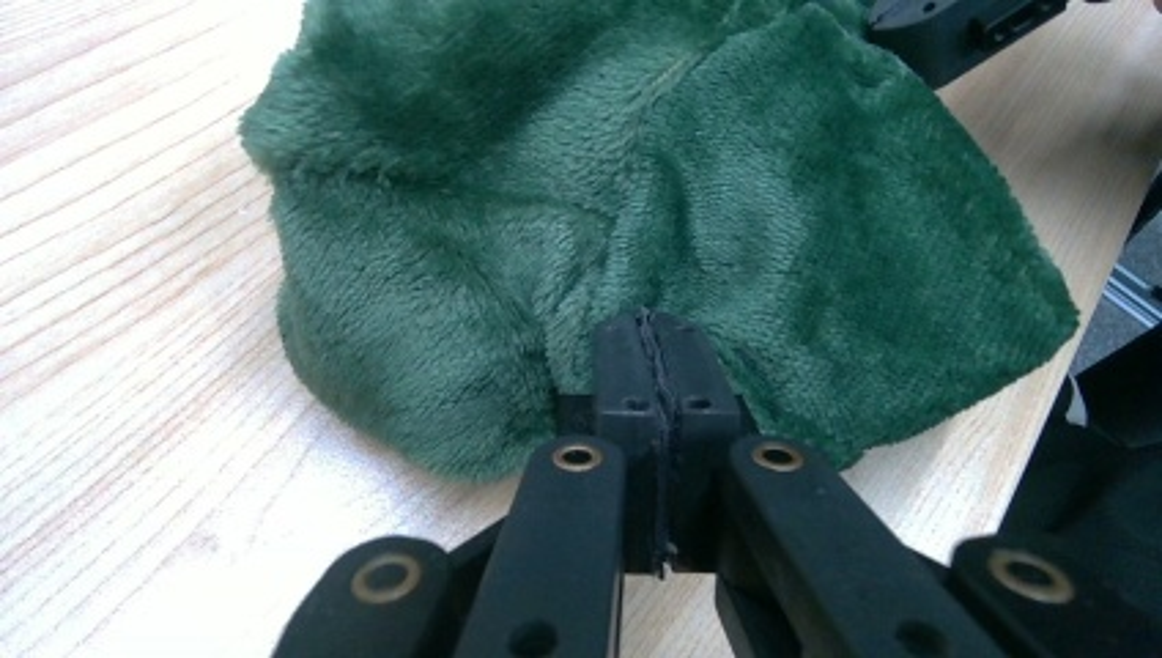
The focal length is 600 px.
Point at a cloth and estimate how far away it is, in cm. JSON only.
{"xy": [549, 163], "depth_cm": 12.4}
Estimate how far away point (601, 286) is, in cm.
10.5
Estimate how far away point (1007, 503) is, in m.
0.156
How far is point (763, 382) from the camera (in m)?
0.097
